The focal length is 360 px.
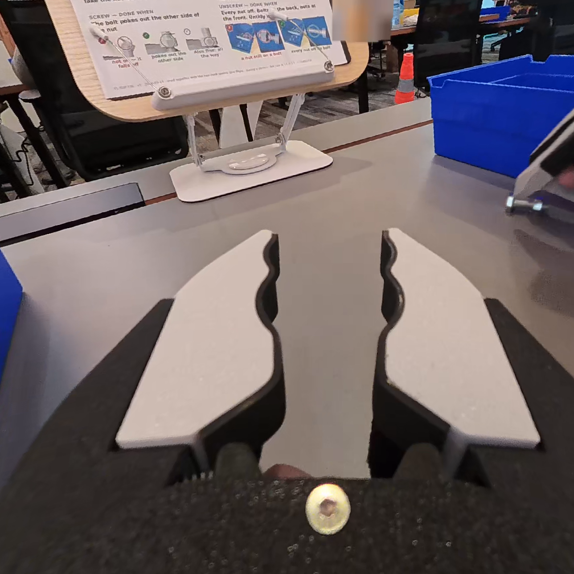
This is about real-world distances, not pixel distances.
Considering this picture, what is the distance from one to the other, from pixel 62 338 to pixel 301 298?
0.18 metres

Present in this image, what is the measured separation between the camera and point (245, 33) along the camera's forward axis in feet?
1.32

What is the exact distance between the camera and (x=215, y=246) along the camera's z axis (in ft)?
1.24

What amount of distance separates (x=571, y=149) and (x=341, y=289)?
0.19m

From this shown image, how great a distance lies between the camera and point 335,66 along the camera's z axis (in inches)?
16.88

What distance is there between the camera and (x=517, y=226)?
12.20 inches

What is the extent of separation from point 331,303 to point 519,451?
0.22 metres

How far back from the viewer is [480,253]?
28.8cm

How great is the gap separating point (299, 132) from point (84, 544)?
719 mm

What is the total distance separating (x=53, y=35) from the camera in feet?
4.57

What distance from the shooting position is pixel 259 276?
102 mm

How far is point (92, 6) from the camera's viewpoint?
0.37m

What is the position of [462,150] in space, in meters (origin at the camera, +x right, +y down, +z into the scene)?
(0.233, -0.182, 0.433)

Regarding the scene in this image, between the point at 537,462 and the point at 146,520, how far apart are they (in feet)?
0.19

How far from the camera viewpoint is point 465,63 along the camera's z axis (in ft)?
8.04

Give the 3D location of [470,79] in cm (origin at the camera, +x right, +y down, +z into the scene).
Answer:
(25.9, -29.4, 45.2)

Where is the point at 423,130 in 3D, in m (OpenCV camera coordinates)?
(0.241, -0.278, 0.583)

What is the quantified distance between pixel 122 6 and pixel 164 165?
0.27 metres
